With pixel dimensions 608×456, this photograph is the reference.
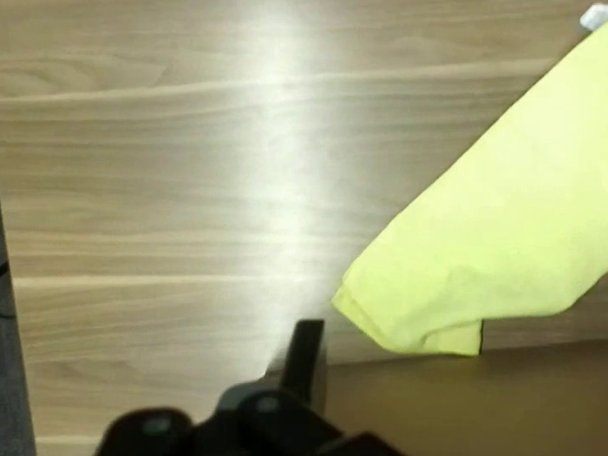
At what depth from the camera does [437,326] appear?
1.756ft

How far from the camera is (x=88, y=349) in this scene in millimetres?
639

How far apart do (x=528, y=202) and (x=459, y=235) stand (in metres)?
0.065

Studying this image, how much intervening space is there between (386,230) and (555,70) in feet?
0.642

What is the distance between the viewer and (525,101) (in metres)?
0.511

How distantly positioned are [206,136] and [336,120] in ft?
0.397

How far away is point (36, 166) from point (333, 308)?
31.3cm

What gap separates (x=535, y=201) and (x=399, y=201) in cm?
11.8

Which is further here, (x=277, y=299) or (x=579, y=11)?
(x=277, y=299)

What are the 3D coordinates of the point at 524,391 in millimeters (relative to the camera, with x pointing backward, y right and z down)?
(-444, 164, 122)

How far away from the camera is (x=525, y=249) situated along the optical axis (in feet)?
1.712

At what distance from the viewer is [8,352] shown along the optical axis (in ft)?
5.066

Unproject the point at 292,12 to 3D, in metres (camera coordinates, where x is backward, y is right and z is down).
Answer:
(-0.551, -0.009, -0.186)

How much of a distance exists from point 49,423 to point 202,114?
0.352 meters

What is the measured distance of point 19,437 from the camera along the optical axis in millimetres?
1563

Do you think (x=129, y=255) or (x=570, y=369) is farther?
(x=129, y=255)

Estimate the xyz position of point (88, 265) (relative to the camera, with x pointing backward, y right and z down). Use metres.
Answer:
(-0.628, -0.205, 0.036)

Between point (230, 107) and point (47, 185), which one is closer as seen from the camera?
point (230, 107)

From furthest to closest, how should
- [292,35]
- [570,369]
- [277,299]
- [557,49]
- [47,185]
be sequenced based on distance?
[47,185] → [277,299] → [292,35] → [557,49] → [570,369]

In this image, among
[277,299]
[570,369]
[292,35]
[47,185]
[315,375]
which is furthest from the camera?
[47,185]

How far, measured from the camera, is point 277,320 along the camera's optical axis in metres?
0.592

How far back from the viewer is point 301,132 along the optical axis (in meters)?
0.564

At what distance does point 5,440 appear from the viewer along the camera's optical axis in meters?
1.573
